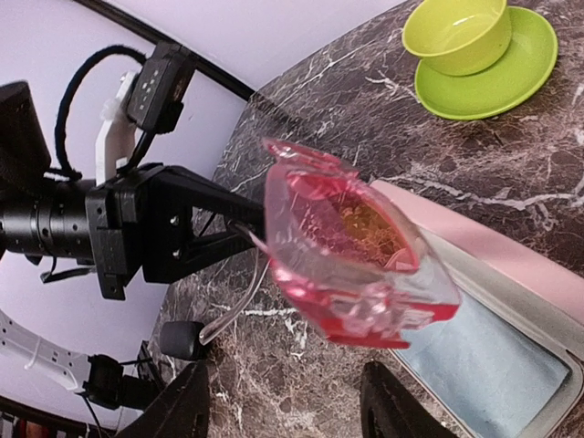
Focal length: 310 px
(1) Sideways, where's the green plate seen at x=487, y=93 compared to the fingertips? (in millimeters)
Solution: Right by 174 mm
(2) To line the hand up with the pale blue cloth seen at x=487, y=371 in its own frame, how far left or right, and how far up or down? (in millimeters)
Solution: Right by 118 mm, down by 52 mm
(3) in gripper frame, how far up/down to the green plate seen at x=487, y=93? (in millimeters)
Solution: Up by 93 mm
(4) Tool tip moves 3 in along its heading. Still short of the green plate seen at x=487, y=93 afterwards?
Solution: Yes
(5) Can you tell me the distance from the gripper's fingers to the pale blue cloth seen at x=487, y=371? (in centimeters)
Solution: 13.1 cm
